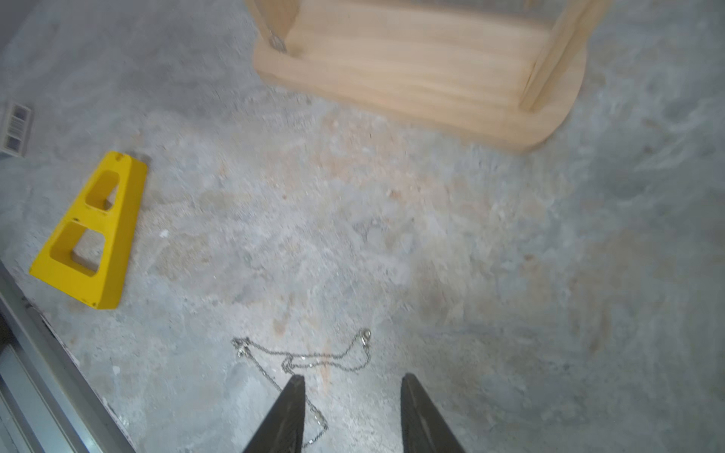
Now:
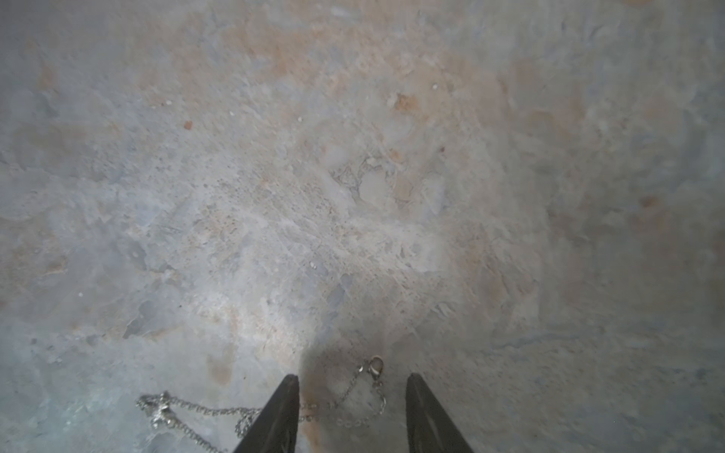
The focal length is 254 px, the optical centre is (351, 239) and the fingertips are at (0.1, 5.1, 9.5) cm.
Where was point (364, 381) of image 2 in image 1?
[358, 345]
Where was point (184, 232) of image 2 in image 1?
[273, 249]
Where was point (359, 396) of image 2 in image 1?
[354, 354]
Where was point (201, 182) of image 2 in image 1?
[286, 225]
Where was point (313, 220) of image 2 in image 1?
[340, 250]
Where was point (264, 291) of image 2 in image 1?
[309, 285]
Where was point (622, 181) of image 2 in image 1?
[513, 244]
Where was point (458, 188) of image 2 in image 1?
[420, 240]
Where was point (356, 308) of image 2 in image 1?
[358, 300]
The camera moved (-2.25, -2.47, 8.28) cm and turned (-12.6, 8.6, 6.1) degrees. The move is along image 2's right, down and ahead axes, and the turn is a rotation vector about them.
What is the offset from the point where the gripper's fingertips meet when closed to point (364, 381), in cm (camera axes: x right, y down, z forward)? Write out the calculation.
In image 1: (358, 345)
Lens distortion: small
Corrected for the turn = (358, 345) rotated by (12.6, -8.6, -6.1) degrees = (328, 285)
Shift in y = 285 − 381 = -96 px
Pixels from centre = 285 − 239 = 46 px
Depth = (focal length × move down − pixels from centre × move ahead) / shift = (254 × (-2.47) − 46 × 8.28) / (-96) = (-627.38 − 380.88) / (-96) = -1008.26 / (-96) = 10.5 cm
Right of the camera ≈ 0.6 cm
Down from the camera ≈ 5.5 cm
From the fingertips = (right, down, depth) − fingertips = (0.6, 5.5, 10.5) − (0.1, 5.1, 9.5) = (0.5, 0.4, 1.0) cm
Between the fingers? maybe
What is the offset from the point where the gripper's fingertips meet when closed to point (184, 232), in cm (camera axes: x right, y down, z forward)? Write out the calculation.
In image 1: (273, 249)
Lens distortion: small
Corrected for the turn = (273, 249) rotated by (12.6, -8.6, -6.1) degrees = (226, 203)
Shift in x = 226 − 184 = 42 px
Pixels from centre = 226 − 351 = -125 px
Depth = (focal length × move right − pixels from centre × move ahead) / shift = (254 × (-2.25) − (-125) × 8.28) / 42 = (-571.5 − (-1035)) / 42 = 463.5 / 42 = 11.0 cm
Right of the camera = (x − centre x) × depth / focal length = (184 − 351) × 11.0 / 254 = -7.2 cm
Down from the camera = (y − centre y) × depth / focal length = (232 − 239) × 11.0 / 254 = -0.3 cm
From the fingertips = (right, down, depth) − fingertips = (-7.2, -0.3, 11.0) − (0.1, 5.1, 9.5) = (-7.3, -5.4, 1.5) cm
Between the fingers? no
